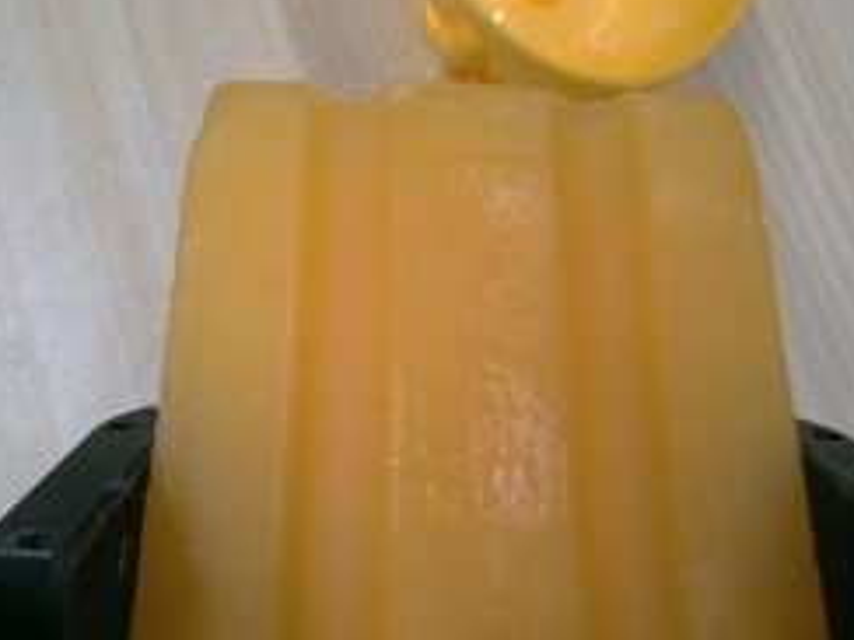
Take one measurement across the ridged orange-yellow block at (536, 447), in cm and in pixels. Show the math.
Actual span ≈ 6.5 cm
Endpoints: (159, 447), (796, 447)
Apparent span = 796 − 159 = 637 px
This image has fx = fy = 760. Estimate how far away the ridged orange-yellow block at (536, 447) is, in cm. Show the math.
Distance = focal length × actual span / apparent span = 760 × 6.5 / 637 = 7.8 cm
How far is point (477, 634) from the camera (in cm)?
7.1
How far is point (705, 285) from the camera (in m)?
0.082
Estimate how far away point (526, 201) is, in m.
0.084
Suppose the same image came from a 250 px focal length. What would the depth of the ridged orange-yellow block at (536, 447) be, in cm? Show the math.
Distance = focal length × actual span / apparent span = 250 × 6.5 / 637 = 2.6 cm
